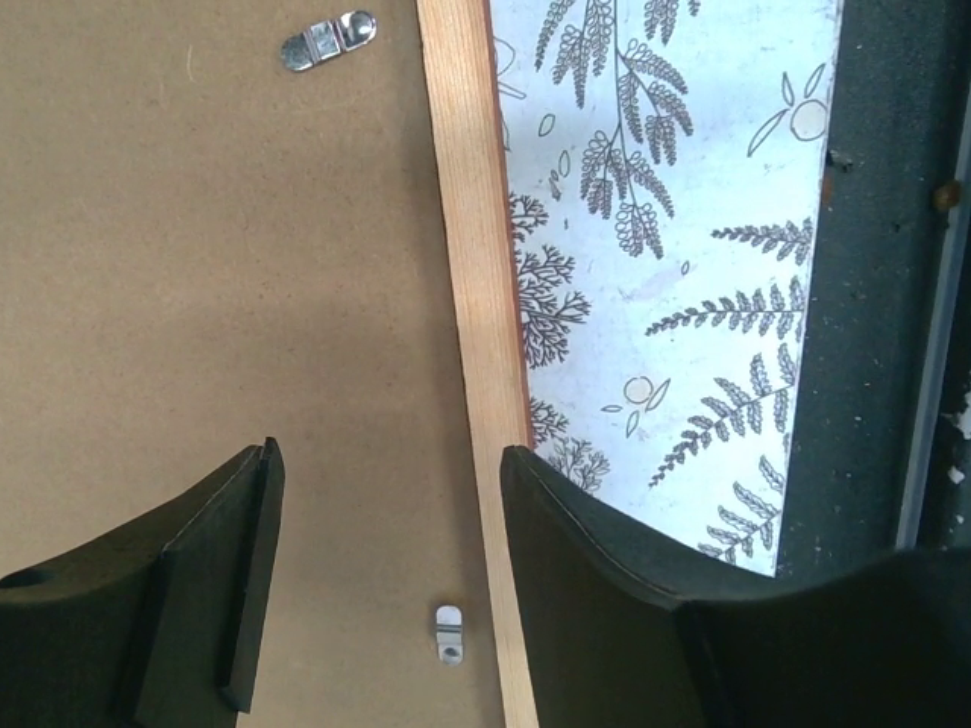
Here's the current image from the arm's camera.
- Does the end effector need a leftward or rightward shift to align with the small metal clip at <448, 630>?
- right
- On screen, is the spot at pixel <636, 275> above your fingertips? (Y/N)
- Y
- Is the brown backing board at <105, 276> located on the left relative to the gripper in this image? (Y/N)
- Y
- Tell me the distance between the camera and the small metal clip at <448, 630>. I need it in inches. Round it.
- 8 inches
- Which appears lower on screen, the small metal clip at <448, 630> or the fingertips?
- the small metal clip at <448, 630>
